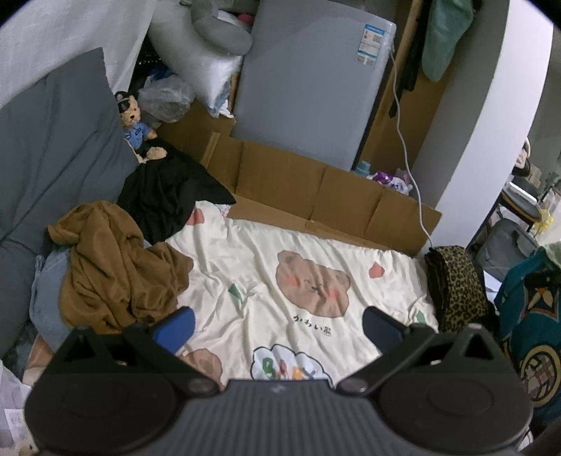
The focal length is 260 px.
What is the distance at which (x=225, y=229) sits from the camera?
2.446ft

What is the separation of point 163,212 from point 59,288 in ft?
1.118

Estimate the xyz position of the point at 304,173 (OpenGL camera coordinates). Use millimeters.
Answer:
(86, 248, -850)

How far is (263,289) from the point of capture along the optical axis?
62.2 centimetres

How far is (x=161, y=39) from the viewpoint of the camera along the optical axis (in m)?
0.577

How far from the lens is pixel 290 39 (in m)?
0.621

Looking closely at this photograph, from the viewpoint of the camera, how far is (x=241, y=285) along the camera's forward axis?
0.612 meters

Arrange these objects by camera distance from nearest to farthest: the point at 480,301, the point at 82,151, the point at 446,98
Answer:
the point at 82,151
the point at 480,301
the point at 446,98

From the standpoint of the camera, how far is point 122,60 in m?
0.510

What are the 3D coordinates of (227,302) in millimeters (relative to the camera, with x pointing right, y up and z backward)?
(-117, -124, -563)

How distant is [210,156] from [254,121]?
0.203m

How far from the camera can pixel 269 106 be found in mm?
775

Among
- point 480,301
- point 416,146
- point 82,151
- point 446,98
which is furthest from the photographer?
point 416,146

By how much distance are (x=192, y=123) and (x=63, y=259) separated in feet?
2.077

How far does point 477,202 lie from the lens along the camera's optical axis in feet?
2.363

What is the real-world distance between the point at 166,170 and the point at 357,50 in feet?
2.225

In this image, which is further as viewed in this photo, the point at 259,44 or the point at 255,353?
the point at 259,44

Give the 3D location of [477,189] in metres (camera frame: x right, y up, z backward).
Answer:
(0.688, 0.198, -0.693)

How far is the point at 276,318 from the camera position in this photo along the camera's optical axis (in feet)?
1.867

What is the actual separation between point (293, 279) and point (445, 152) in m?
0.718

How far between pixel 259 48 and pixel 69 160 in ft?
2.124

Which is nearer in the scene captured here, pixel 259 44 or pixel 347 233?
pixel 259 44

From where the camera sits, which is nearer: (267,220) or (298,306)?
(298,306)
